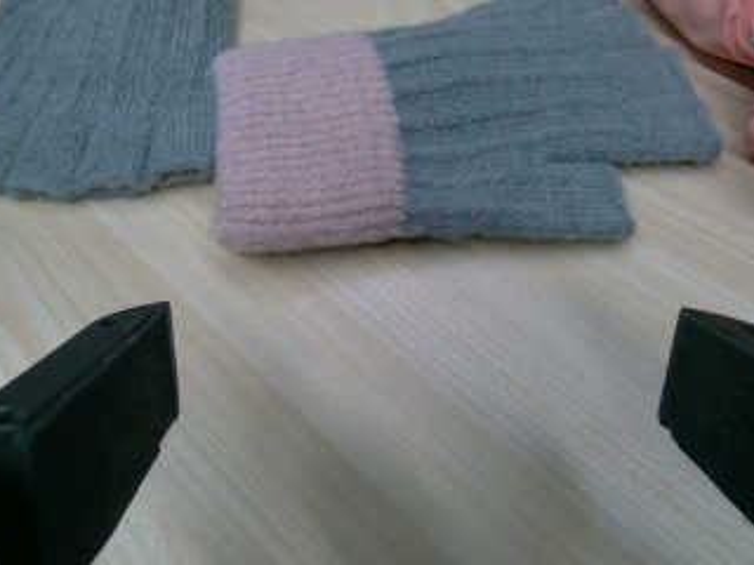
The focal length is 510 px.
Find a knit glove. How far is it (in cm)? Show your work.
Position in the image: (446, 130)
Edge pixels: (221, 132), (706, 114)
Size in pixels = √((706 − 221)² + (132 − 114)²) = 485 px
True size ≈ 15.0 cm
Distance from the camera = focal length × true size ÷ size in pixels = 510 × 15.0 ÷ 485 = 15.8 cm
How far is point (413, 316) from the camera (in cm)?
14.0
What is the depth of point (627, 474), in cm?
11.7
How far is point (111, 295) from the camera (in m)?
0.148
